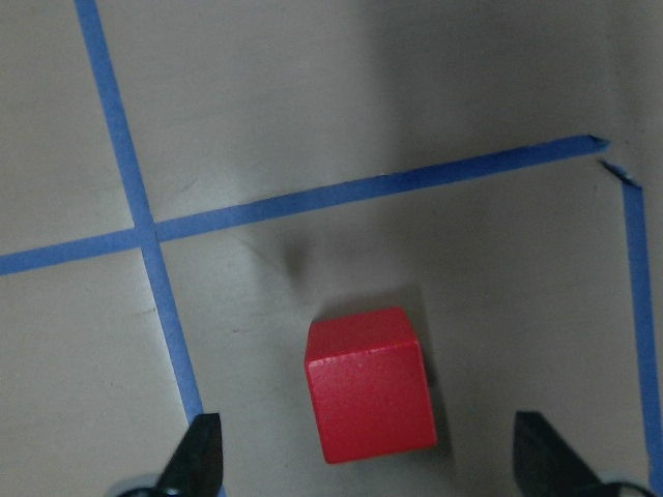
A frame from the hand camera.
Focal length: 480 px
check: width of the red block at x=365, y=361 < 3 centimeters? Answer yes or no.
no
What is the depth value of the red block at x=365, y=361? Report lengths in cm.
It's about 20 centimeters away.
